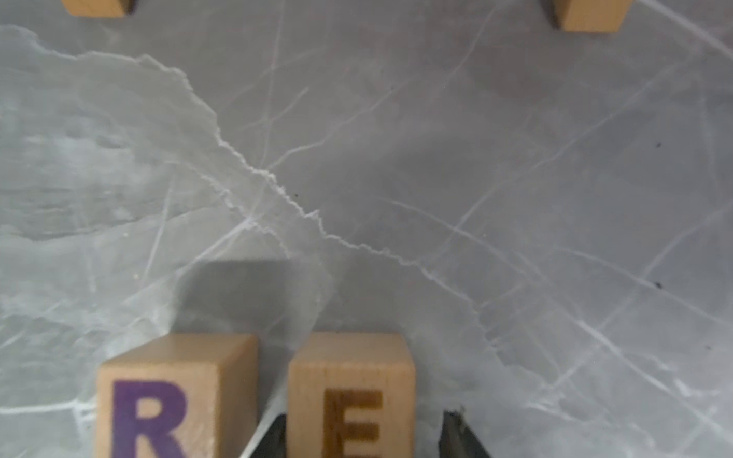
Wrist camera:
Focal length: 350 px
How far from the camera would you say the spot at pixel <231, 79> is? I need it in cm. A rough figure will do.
Somewhere near 11 cm.

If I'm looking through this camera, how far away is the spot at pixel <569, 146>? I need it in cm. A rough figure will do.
Approximately 11 cm.

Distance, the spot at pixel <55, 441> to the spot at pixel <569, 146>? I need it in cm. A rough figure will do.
Close to 18 cm.

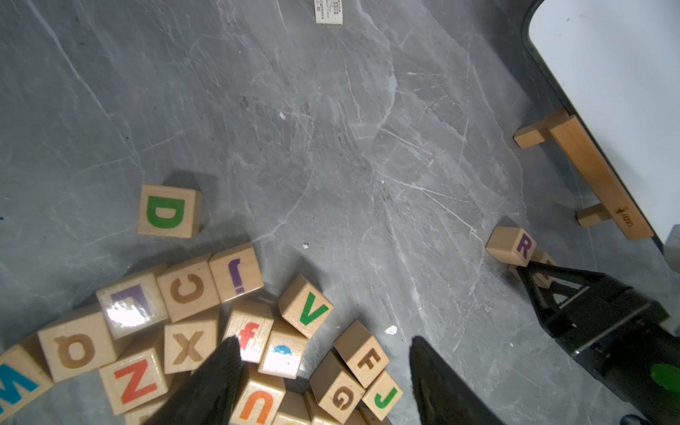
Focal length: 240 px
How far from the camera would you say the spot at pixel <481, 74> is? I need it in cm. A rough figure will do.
Somewhere near 27 cm.

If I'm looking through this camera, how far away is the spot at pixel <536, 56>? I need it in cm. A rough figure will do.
Approximately 22 cm.

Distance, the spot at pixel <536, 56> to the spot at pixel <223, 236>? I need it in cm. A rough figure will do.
Close to 32 cm.

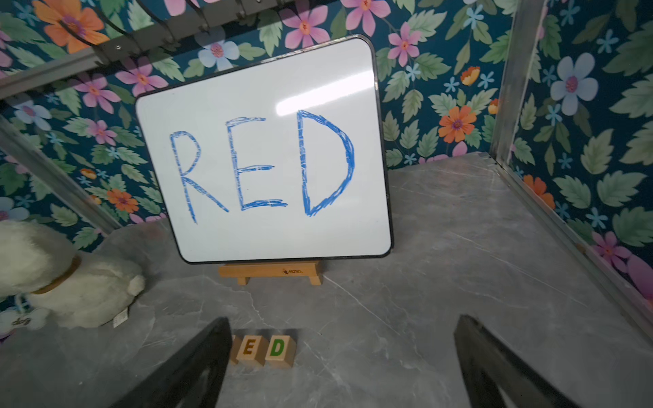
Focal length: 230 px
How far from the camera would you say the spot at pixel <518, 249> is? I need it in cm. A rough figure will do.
Somewhere near 37 cm.

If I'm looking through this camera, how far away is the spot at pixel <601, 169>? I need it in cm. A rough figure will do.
Approximately 35 cm.

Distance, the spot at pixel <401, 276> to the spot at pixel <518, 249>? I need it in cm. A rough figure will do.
Close to 19 cm.

